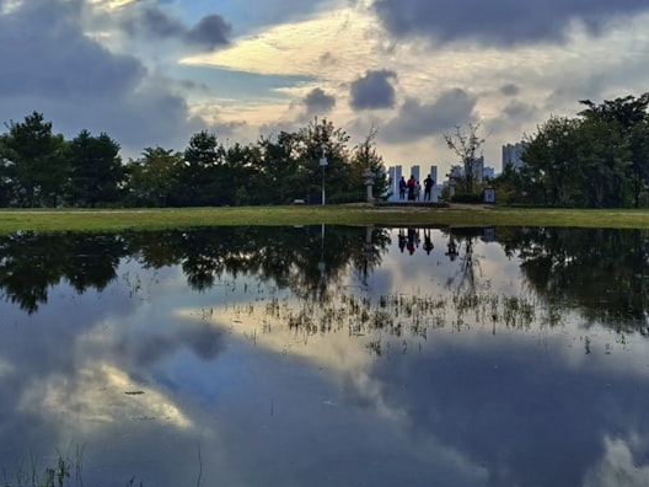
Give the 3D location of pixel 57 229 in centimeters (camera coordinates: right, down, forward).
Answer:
(-1459, -91, 4190)

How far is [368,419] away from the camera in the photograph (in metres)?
10.5

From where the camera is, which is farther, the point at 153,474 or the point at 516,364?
the point at 516,364

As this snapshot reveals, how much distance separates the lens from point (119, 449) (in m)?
9.67

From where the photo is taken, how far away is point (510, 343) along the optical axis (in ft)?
48.3

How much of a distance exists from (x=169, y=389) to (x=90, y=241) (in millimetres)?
25858

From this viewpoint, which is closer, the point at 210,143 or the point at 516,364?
the point at 516,364

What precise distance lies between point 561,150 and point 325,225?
27600 mm

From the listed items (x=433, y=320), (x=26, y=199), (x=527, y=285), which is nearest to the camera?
(x=433, y=320)

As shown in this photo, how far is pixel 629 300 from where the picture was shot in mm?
19168

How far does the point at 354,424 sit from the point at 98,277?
1641cm

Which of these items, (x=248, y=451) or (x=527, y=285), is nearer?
(x=248, y=451)

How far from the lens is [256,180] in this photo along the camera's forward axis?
70.9 m

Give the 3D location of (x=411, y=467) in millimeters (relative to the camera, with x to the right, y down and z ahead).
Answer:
(1056, 2647, 8882)

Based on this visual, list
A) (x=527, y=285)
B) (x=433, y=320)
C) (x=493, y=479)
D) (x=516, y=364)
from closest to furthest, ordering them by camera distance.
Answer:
(x=493, y=479)
(x=516, y=364)
(x=433, y=320)
(x=527, y=285)

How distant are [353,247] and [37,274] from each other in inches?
551

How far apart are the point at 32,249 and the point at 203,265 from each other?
29.2 ft

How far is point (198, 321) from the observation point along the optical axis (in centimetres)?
1759

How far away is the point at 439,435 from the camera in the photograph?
32.1 ft

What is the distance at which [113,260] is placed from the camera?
96.3ft

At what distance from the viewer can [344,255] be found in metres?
31.0

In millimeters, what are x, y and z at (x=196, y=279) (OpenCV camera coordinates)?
(-4086, 1115, 24309)

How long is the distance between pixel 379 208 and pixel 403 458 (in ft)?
170
